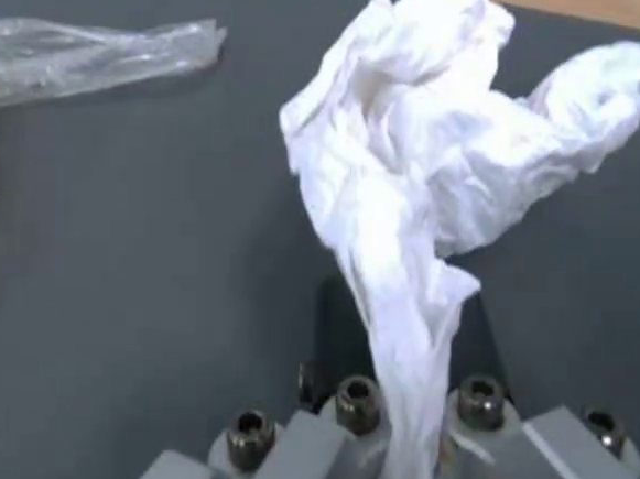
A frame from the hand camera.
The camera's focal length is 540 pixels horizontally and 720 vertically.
Distance from camera to the point at [58, 195]: does it exceed 70 millimeters? Return a boolean.
true
Could you estimate how far the point at [488, 222] is from the camera?
around 122 millimeters
What's the camera depth reading for the point at [272, 6]?
around 186 millimeters
What's the camera depth reading for the point at [36, 264]?
around 135 millimeters
Estimate the true distance between the point at [36, 264] and the point at [210, 107].
around 58 millimeters
